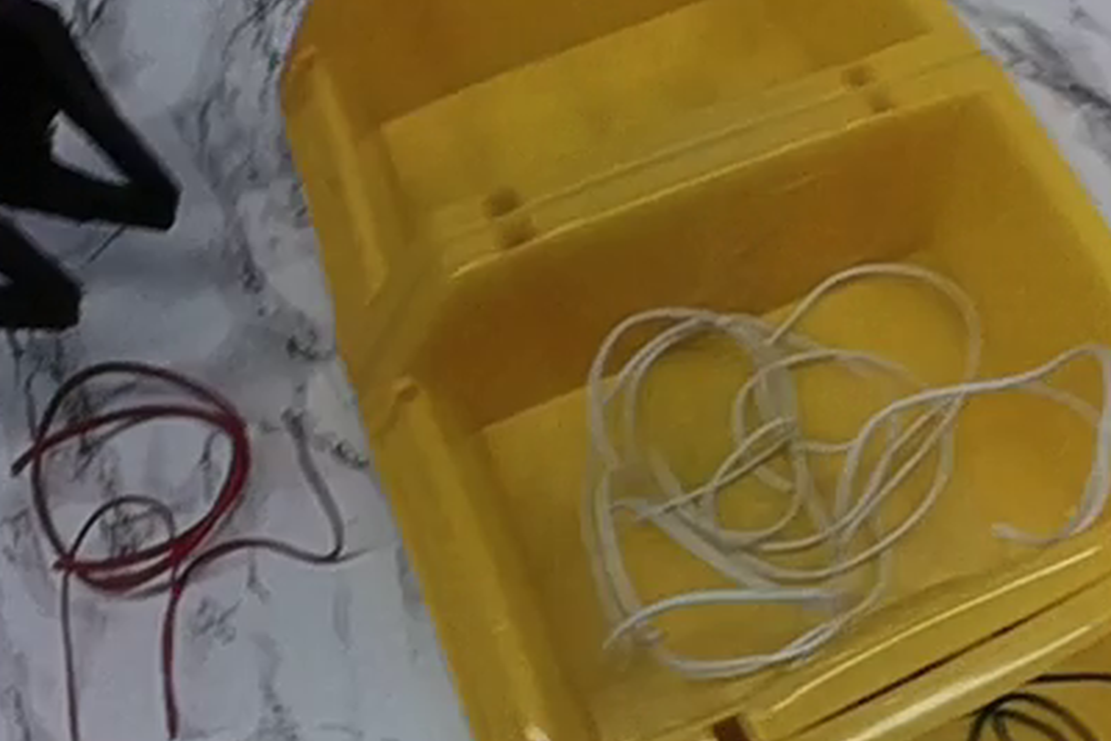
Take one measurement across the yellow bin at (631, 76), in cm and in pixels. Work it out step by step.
Real size: about 17.7 cm
Edges: (368, 421), (1041, 129)
Apparent size = sqrt((1041 - 368)^2 + (421 - 129)^2) = 734 px
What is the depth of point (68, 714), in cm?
23.8
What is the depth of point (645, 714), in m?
0.236
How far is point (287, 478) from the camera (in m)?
0.266
